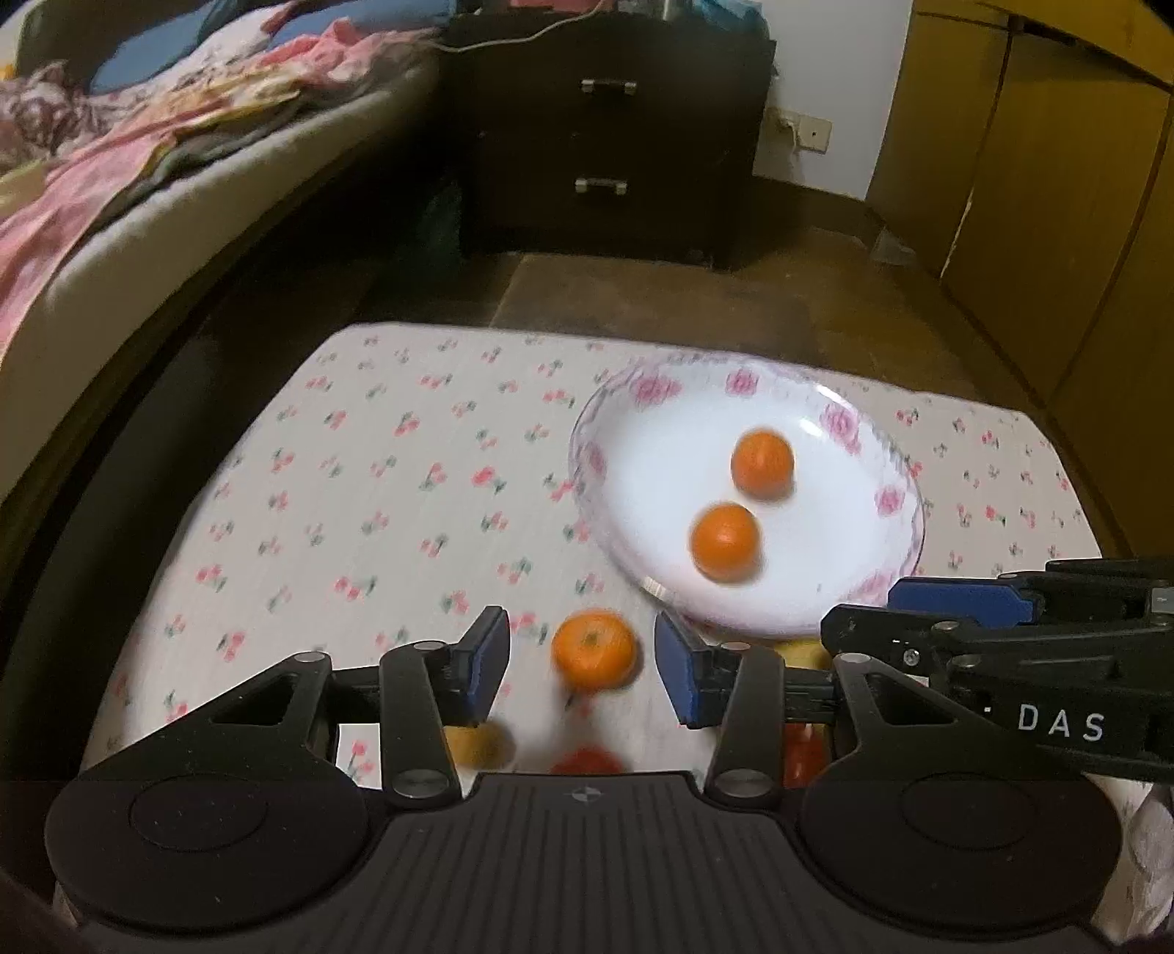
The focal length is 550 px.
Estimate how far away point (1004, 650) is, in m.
0.093
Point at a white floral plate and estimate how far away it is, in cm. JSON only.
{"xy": [654, 439], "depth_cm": 30.0}
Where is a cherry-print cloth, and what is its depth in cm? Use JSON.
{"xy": [397, 494], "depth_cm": 27.6}
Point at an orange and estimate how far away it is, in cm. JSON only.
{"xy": [764, 461], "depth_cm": 27.2}
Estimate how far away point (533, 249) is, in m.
0.998
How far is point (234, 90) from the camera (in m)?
0.325
